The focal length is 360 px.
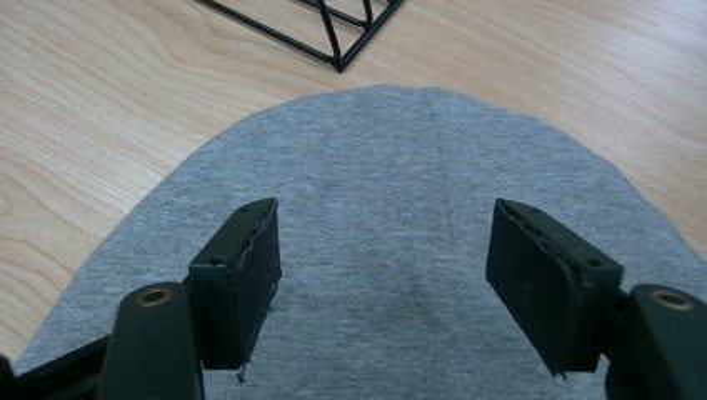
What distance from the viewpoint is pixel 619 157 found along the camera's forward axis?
0.569 ft

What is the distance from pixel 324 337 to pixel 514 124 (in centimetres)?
12.5

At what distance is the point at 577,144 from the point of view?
0.531 feet

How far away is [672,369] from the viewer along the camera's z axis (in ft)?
0.155

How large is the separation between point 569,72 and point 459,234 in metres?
0.128

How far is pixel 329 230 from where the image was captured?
0.136 m

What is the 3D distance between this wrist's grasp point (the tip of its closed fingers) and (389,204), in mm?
32

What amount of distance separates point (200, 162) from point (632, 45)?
25.1 centimetres

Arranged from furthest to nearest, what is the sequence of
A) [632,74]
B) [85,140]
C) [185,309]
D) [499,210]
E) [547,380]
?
[632,74] > [85,140] > [547,380] > [499,210] > [185,309]

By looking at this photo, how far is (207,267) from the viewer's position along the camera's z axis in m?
0.064

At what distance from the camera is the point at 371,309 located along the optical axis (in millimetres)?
125

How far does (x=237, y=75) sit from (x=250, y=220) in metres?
0.115

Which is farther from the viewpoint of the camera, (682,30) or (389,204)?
(682,30)

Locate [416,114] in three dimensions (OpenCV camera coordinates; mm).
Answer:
(29, -39, 164)

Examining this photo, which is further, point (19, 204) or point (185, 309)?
point (19, 204)

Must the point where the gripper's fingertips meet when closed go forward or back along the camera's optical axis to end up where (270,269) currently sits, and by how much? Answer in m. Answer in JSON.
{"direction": "back", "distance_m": 0.022}

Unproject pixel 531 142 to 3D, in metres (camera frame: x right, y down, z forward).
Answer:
(0.080, -0.026, 0.162)

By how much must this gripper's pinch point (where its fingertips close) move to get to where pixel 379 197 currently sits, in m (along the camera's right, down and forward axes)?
(0.002, -0.007, 0.032)

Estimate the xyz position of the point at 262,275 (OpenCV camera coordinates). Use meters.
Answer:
(-0.021, 0.017, 0.083)

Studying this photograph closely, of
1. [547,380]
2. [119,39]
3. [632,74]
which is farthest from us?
[632,74]

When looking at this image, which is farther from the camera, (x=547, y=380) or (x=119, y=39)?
(x=119, y=39)

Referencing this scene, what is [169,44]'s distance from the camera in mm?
178

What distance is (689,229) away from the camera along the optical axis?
0.519ft

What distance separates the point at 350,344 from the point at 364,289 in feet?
0.061

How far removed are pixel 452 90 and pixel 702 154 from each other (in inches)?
5.14

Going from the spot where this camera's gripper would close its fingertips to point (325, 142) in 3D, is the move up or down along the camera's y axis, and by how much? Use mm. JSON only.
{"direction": "up", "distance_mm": 31}

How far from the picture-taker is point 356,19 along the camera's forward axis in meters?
0.196
